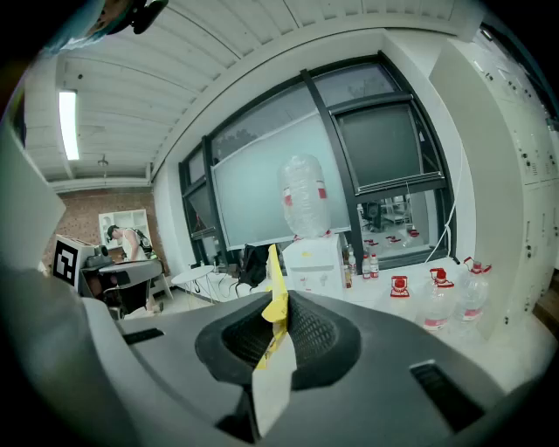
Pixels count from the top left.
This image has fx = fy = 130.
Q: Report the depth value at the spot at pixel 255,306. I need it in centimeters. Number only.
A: 7.9
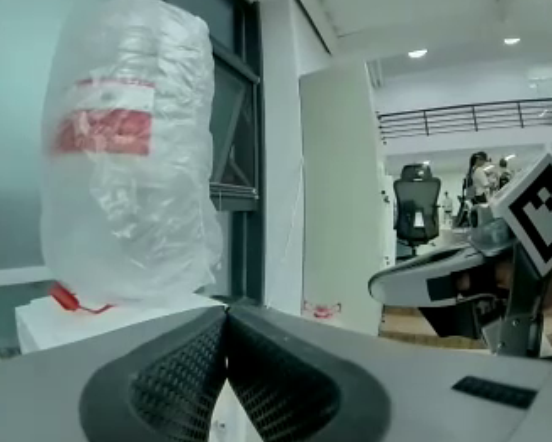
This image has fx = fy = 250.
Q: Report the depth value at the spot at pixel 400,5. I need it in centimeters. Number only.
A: 220.1
